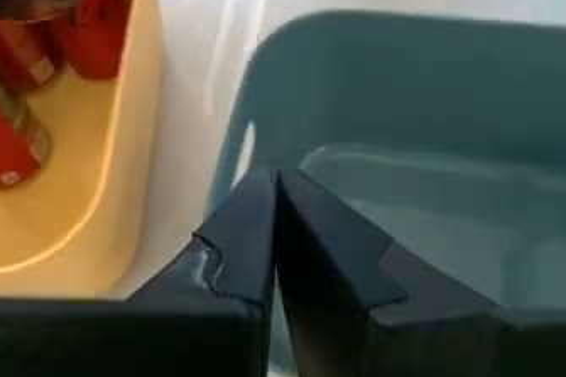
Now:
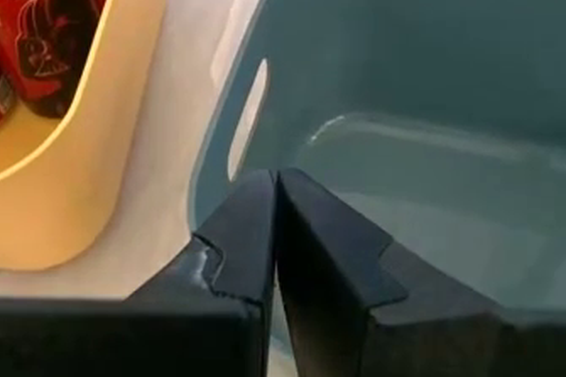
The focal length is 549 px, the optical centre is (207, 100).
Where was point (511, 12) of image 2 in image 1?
[454, 61]
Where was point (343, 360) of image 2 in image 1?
on the gripper
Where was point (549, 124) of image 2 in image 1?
[500, 142]
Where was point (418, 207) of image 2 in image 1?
[394, 220]
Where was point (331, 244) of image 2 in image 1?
on the gripper
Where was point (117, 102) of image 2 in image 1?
[134, 159]
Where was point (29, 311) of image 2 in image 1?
on the gripper
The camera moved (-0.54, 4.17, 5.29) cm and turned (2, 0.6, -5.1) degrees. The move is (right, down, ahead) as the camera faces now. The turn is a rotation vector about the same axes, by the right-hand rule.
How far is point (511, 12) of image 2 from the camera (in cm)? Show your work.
Match in image 1: (454, 61)
Lens distortion: small
Without the rotation = (454, 61) rotated by (-2, -0.6, 5.1) degrees = (448, 102)
Parallax in y = 102 - 12 = 90 px
Pixels from centre = 102 - 100 = 2 px
Depth = (focal length × move down - pixels from centre × move ahead) / parallax = (549 × 4.17 - 2 × 5.29) / 90 = (2289.33 - 10.58) / 90 = 2278.75 / 90 = 25.3 cm
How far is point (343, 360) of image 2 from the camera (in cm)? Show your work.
Match in image 1: it moves with the camera, so can't triangulate
Estimated depth ≈ 6.3 cm
